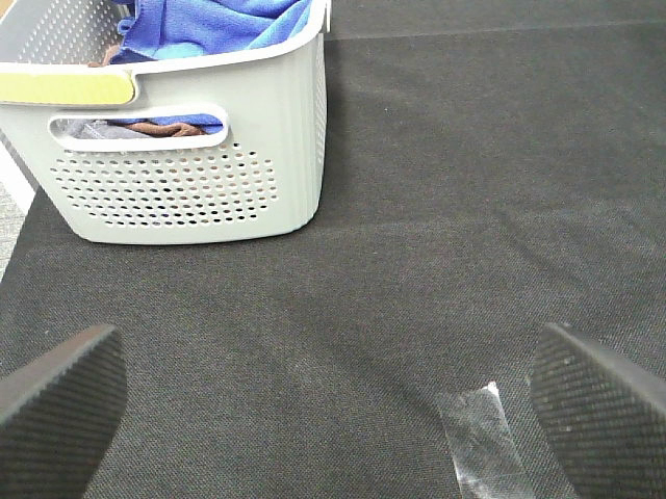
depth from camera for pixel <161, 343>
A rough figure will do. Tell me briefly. Maybe 41 centimetres.
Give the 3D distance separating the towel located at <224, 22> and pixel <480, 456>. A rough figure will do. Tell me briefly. Roughly 48 centimetres.
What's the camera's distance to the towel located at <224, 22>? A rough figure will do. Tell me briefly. 56 centimetres.
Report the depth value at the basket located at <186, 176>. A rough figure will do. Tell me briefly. Depth: 40 centimetres.
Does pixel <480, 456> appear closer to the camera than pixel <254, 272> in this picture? Yes
